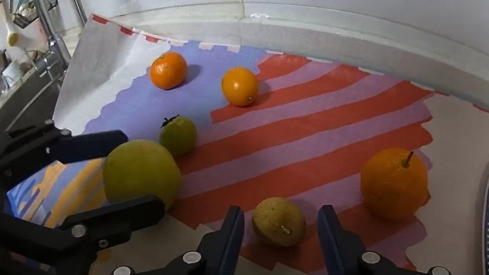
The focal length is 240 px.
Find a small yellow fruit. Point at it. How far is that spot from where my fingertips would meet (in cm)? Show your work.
Where the fingertips would meet: at (282, 213), depth ≈ 12.9 cm
Small yellow fruit: at (278, 222), depth ≈ 11.1 cm
Forward = object depth - fingertip depth = 11.1 - 12.9 = -1.8 cm
Right of the fingertips ≈ -0.2 cm
Down from the fingertips ≈ -0.1 cm
Total distance = sqrt(forward^2 + right^2 + down^2) = sqrt((-1.8)^2 + (-0.2)^2 + (-0.1)^2) = 1.8 cm
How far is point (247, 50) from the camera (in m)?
0.252
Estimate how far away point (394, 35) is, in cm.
18.7
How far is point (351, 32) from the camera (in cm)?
20.1
